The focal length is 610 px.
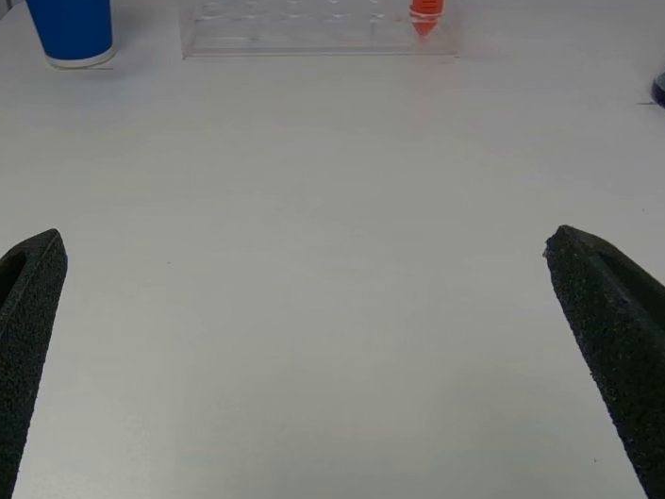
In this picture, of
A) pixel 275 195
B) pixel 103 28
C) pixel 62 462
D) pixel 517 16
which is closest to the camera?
pixel 62 462

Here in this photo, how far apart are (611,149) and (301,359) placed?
27.6 cm

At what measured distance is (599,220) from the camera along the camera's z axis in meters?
0.364

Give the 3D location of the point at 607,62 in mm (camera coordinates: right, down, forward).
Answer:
(231, -158, 544)

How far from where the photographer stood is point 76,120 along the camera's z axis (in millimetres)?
433

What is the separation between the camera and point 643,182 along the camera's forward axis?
39.6cm

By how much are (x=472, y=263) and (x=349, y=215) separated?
0.244 ft

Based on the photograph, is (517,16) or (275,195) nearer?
(275,195)

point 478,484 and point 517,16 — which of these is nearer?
point 478,484

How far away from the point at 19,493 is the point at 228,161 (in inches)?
9.48

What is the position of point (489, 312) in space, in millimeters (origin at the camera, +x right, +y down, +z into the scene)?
(74, 31, 302)

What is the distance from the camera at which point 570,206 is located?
1.224 feet

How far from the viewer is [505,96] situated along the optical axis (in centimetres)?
48.5

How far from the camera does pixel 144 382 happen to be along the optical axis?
258 millimetres

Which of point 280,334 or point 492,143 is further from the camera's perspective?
point 492,143

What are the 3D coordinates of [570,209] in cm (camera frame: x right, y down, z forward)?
(13.6, -2.3, 37.0)

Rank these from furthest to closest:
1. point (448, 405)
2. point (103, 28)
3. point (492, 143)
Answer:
1. point (103, 28)
2. point (492, 143)
3. point (448, 405)

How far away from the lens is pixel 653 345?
94 mm

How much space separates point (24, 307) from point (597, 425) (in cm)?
23.3

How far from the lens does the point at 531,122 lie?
45.5 centimetres

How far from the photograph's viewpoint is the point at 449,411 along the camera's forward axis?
0.843 ft

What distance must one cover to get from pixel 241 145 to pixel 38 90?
19.3cm

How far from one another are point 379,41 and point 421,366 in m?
0.361
